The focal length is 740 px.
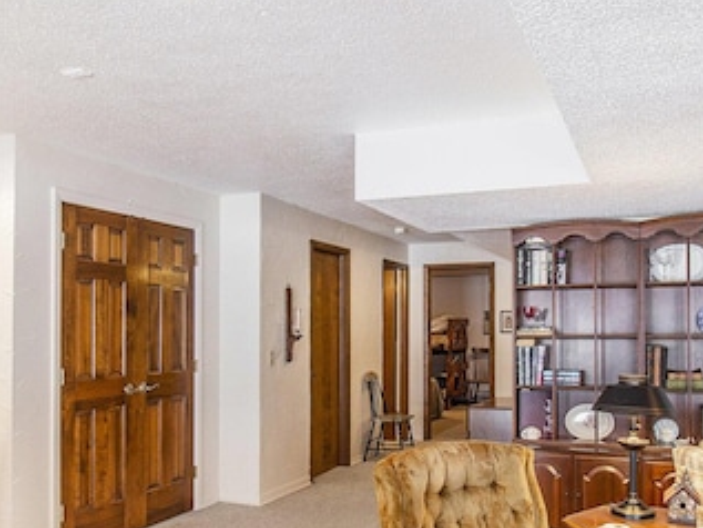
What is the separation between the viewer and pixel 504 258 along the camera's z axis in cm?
815

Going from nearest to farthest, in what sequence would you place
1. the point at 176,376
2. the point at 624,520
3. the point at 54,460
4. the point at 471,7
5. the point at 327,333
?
the point at 471,7 < the point at 624,520 < the point at 54,460 < the point at 176,376 < the point at 327,333

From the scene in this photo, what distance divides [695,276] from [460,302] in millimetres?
8468

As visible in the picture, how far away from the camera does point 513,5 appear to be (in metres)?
1.83

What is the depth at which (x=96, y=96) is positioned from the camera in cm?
346

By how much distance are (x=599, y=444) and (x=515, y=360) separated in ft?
2.59

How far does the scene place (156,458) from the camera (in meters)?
5.03

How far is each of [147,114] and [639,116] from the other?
2288mm

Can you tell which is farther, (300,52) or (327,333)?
(327,333)

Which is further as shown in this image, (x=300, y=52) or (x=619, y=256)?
(x=619, y=256)

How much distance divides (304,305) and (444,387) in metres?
5.67

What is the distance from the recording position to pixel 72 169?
4502 mm

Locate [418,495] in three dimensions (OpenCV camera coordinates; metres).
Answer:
(0.23, 0.79, 2.45)

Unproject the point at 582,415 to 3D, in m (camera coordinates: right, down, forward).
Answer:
(1.51, 1.00, 4.68)

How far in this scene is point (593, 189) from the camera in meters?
3.77

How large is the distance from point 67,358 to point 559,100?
3.22 m

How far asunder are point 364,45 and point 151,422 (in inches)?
127

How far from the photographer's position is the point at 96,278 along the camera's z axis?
4.62 meters

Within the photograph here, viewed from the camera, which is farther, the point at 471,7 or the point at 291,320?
the point at 291,320

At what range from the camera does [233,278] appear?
572cm

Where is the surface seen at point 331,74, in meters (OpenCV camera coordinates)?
(-0.08, -0.76, 3.11)

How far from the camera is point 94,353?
180 inches

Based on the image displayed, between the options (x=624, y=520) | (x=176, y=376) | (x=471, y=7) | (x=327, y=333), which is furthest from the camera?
(x=327, y=333)
